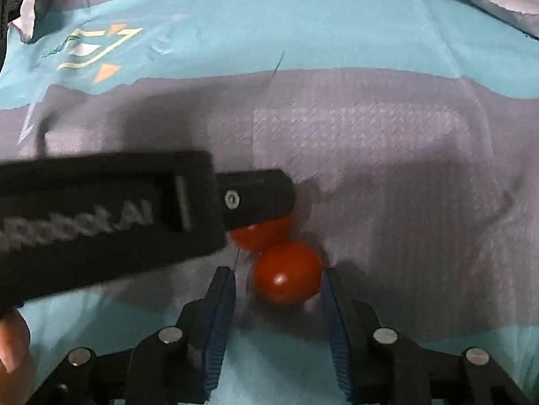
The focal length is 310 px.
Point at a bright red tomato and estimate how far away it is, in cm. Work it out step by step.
Position in the image: (286, 273)
Opposite edges: (287, 241), (287, 303)
Span in pixels = 303 - 241 = 62 px
Real span ≈ 2.6 cm
Distance = focal length * real span / span in pixels = 310 * 2.6 / 62 = 13.0 cm
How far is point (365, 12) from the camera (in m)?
0.238
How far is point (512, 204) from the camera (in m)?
0.108
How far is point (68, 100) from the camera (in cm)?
20.9
